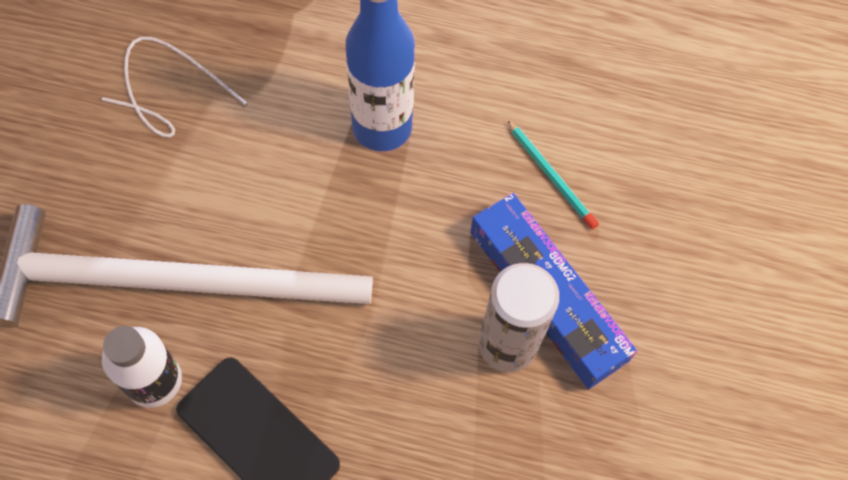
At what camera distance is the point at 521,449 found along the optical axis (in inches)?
32.71

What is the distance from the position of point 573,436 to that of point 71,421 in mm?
434

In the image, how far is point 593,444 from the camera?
2.737 ft

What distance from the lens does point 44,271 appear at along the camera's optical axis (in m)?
0.861

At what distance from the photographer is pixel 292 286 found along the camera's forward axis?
86.0 centimetres

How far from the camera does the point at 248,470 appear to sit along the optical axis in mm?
810

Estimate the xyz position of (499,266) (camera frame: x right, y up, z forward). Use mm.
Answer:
(70, -24, 887)

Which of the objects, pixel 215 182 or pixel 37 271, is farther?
pixel 215 182

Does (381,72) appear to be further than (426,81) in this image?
No

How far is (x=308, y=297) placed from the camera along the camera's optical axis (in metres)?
0.865

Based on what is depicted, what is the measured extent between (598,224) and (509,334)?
0.200m

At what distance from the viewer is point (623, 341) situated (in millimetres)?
834

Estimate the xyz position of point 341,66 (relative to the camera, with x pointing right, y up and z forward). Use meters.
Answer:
(-0.084, 0.177, 0.983)

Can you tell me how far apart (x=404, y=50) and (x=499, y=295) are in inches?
8.96

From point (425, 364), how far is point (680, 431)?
230mm

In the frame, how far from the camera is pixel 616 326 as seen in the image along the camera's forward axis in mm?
839

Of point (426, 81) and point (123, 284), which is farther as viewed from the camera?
point (426, 81)
